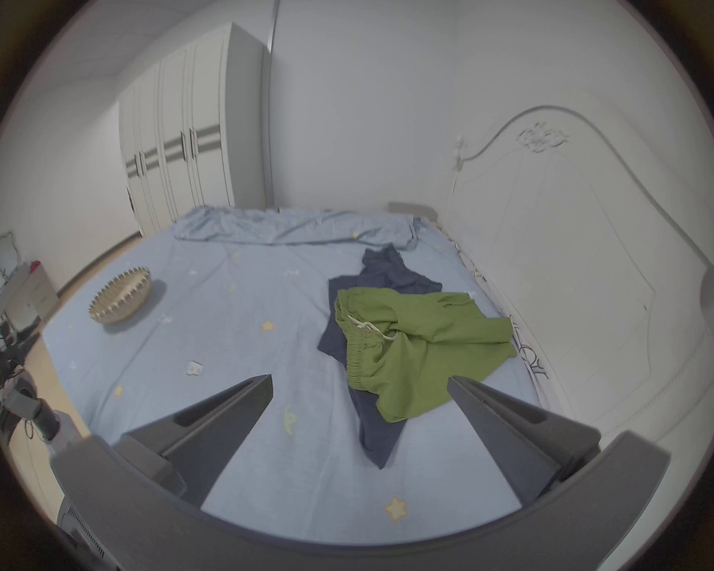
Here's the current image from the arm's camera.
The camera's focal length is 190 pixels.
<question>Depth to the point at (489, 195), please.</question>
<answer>~63.2 centimeters</answer>
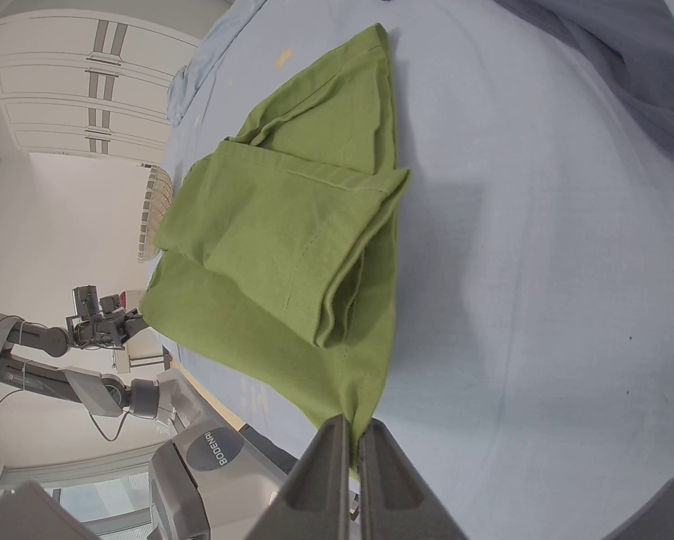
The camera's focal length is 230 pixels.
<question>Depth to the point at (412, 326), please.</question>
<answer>~9.8 centimeters</answer>
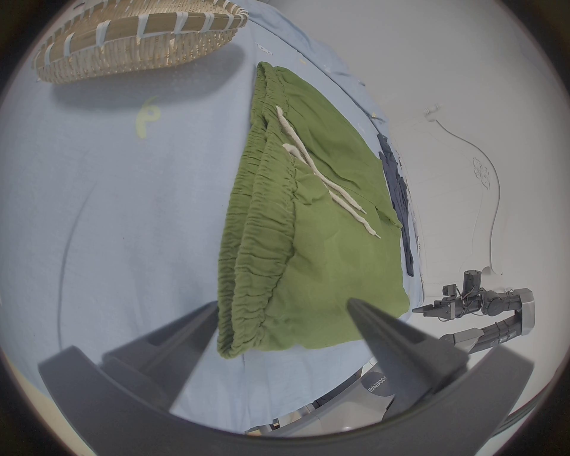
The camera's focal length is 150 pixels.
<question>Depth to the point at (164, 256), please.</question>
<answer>~8.5 centimeters</answer>
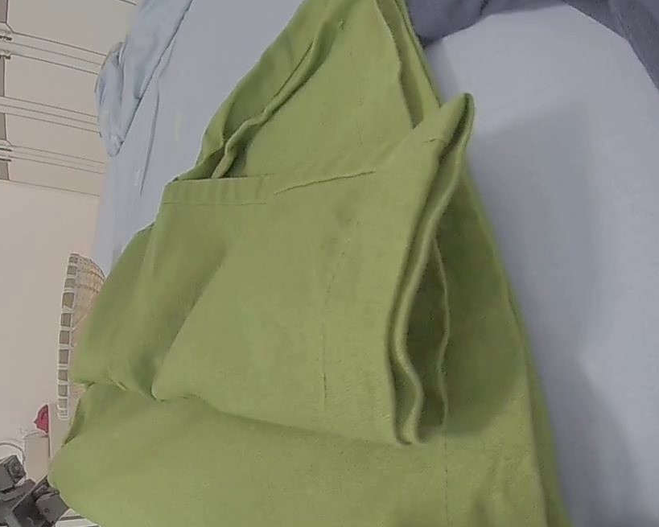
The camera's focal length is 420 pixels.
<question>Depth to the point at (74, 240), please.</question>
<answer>~239.0 centimeters</answer>
